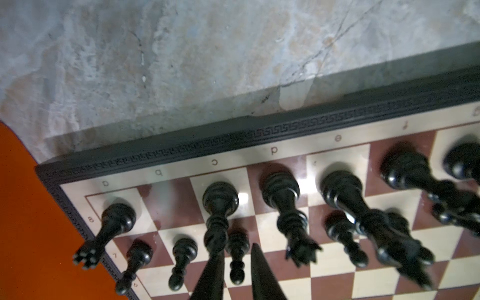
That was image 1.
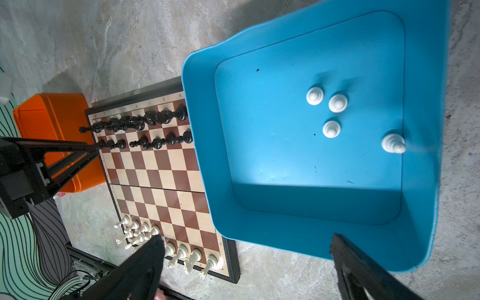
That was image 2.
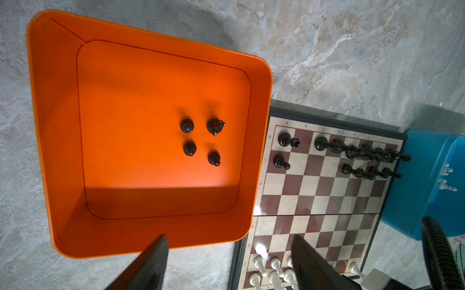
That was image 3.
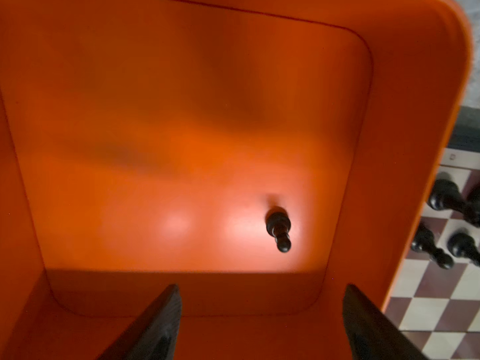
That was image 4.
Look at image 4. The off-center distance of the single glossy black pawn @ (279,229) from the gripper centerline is 0.5in right.
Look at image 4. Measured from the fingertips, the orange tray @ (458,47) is 4.2in away.
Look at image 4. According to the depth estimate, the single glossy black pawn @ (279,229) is 5.3in from the camera.
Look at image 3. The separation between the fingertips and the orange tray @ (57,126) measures 6.4in.
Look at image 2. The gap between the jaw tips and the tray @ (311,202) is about 5.0in.
